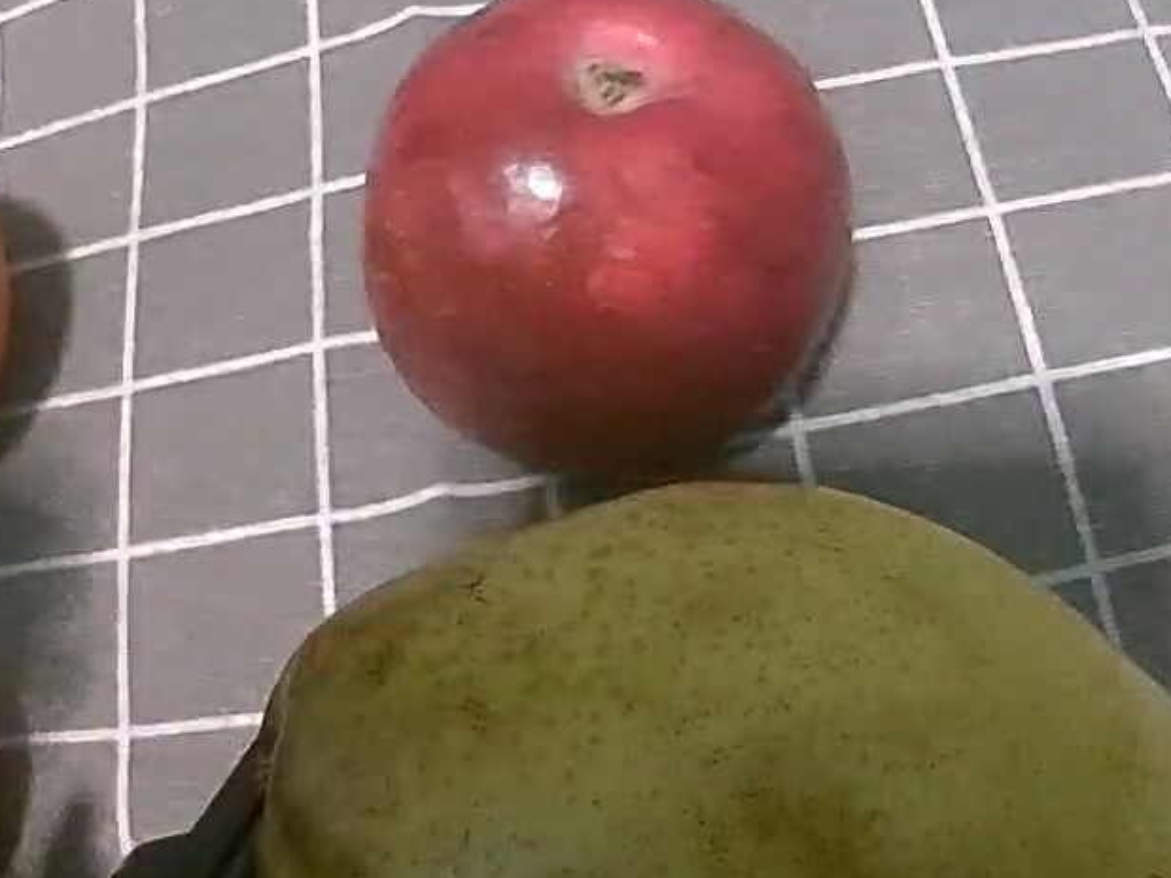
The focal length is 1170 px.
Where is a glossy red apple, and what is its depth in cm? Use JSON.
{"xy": [604, 178], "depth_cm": 13.7}
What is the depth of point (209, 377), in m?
0.20
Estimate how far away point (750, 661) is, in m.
0.08
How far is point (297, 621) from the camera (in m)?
0.18
